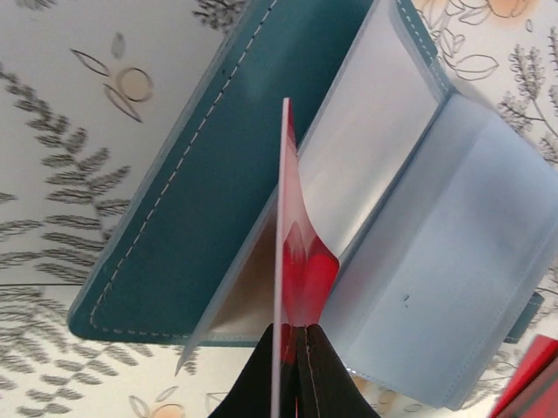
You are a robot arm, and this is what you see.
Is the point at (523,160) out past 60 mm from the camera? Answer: yes
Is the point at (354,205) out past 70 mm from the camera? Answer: yes
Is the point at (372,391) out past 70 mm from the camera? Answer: yes
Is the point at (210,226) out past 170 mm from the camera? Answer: no
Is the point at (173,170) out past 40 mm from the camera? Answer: yes
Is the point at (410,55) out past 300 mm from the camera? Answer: no
